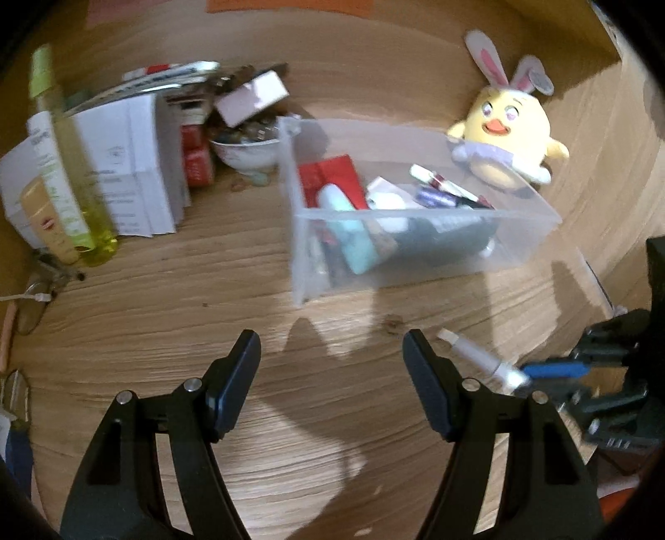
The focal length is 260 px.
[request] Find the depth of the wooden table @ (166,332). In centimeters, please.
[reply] 14.5
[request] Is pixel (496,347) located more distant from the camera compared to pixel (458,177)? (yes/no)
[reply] no
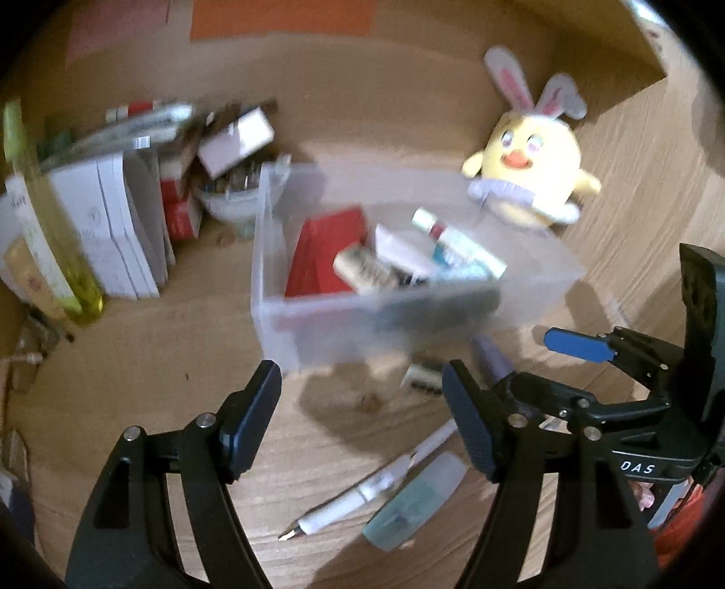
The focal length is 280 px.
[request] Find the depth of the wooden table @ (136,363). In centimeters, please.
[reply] 15.8
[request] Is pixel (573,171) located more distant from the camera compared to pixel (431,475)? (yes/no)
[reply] yes
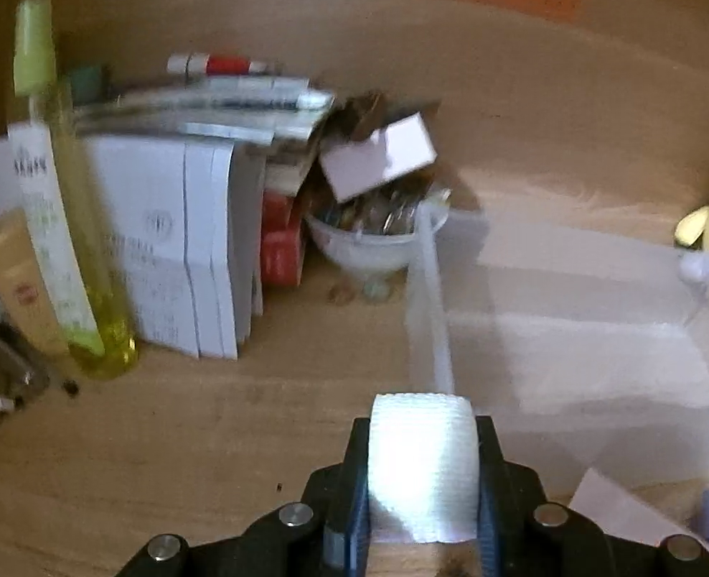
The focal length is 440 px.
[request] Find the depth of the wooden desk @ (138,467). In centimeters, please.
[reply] 20.0
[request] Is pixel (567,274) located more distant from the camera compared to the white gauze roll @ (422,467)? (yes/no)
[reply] yes
